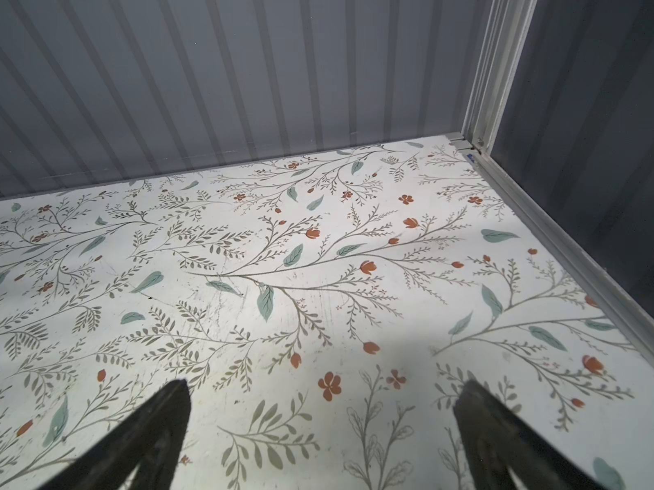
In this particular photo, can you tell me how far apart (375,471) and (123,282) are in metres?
0.279

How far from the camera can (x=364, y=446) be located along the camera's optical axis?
0.553 ft

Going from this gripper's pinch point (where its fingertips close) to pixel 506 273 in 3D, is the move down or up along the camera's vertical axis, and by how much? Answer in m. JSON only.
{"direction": "up", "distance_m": 0.026}

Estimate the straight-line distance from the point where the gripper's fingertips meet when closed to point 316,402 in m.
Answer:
0.106

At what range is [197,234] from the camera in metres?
0.321

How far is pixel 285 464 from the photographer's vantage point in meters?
0.167

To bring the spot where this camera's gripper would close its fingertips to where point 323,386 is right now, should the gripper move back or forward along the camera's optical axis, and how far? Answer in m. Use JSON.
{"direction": "forward", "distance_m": 0.099}

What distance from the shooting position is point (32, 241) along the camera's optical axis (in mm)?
346

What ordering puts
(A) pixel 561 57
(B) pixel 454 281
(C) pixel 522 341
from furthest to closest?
(A) pixel 561 57 → (B) pixel 454 281 → (C) pixel 522 341

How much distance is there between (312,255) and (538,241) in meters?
0.216

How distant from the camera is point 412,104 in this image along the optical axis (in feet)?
1.405

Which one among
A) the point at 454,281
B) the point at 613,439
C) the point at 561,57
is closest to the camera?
the point at 613,439

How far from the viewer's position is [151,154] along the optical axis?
1.469 feet

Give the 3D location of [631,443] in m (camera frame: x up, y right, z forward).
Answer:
(-0.103, 0.169, 0.158)

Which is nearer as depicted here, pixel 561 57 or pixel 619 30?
pixel 619 30

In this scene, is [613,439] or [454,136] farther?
[454,136]

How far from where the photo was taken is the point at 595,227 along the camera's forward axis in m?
0.288

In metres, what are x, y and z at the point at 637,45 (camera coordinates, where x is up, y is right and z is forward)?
(0.156, 0.259, 0.231)

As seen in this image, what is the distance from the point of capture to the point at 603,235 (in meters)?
0.281

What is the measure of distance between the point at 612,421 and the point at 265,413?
8.26 inches

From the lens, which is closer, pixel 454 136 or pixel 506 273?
pixel 506 273

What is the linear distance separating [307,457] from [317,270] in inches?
5.42

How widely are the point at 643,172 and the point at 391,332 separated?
254 mm

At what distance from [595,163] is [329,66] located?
1.081ft

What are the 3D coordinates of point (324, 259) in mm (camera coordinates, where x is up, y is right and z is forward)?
(-14, -3, 274)

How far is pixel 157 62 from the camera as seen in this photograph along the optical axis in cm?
36.3

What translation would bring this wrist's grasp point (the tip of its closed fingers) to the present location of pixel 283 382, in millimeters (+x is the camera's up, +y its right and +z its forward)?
(-44, -29, 104)
